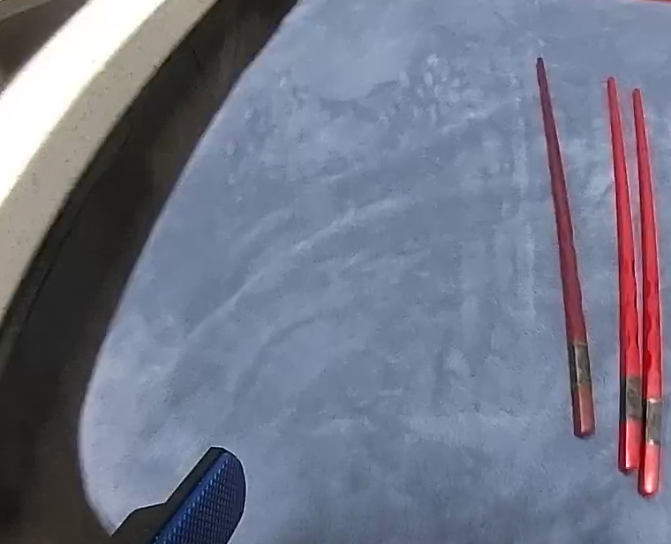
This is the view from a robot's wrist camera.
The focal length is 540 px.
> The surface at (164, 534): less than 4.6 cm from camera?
no
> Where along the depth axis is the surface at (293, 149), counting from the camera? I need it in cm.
approximately 32.4 cm
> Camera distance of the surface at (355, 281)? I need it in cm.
approximately 26.0 cm
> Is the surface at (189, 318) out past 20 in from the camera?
no
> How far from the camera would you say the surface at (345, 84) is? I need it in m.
approximately 0.349 m
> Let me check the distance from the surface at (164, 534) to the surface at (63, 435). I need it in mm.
approximately 295 mm
